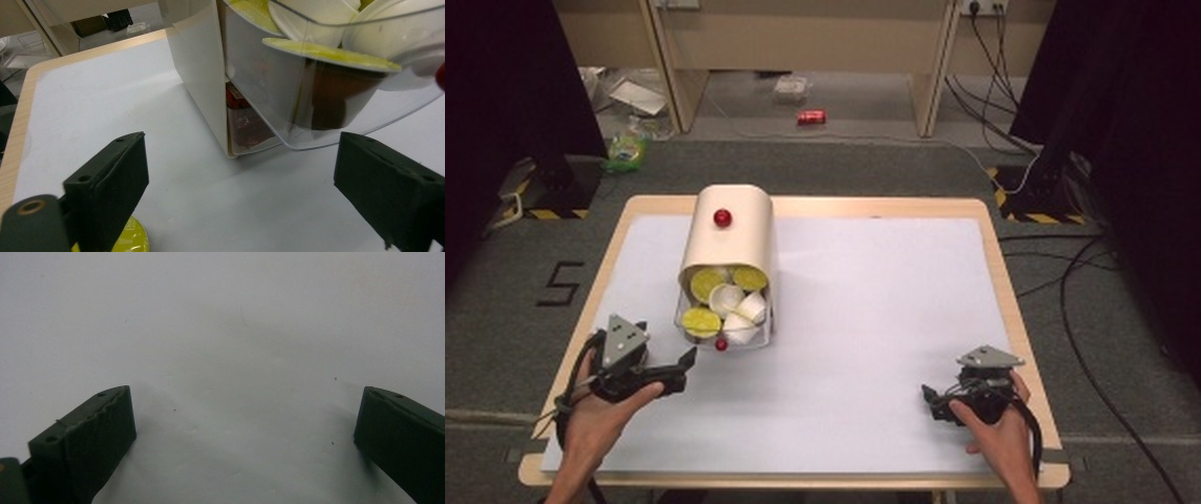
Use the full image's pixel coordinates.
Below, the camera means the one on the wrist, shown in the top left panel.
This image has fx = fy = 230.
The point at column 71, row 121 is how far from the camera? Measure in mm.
278 millimetres.

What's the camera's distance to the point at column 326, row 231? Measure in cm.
17.5 centimetres.

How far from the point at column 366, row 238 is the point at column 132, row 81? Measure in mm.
319 millimetres.

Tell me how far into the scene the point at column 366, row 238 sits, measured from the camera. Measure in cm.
16.9 centimetres.

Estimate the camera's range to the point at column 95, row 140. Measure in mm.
254 millimetres.

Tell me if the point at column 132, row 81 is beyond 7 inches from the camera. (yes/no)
Yes.

